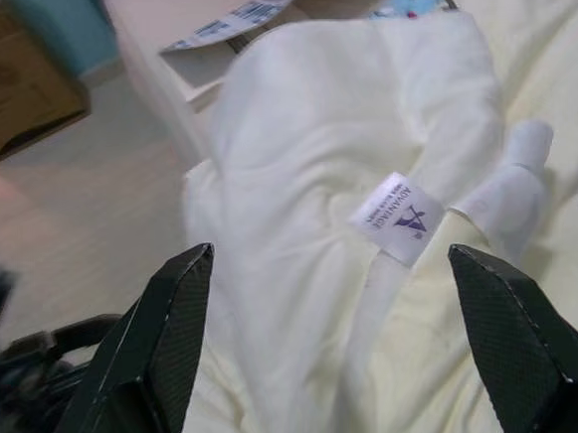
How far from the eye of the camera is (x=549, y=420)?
7.2cm

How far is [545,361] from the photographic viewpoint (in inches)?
2.79

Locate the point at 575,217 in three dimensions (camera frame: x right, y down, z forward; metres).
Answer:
(0.198, 0.001, 0.274)

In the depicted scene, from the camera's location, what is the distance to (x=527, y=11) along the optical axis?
435 millimetres

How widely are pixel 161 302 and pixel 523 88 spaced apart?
0.401 metres

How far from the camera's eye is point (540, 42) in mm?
407

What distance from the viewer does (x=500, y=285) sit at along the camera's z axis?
86 mm

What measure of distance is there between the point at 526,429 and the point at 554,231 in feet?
0.773

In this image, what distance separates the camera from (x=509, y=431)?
82 millimetres

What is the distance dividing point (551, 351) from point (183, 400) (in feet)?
0.231

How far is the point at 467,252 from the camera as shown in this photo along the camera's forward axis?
0.346 ft

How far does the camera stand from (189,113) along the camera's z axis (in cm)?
53.5

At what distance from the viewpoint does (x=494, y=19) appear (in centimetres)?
43.9

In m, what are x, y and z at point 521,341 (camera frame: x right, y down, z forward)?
(0.045, 0.024, 0.078)

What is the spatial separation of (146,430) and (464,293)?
0.262ft

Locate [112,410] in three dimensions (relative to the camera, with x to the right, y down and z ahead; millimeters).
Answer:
(-28, 31, 66)
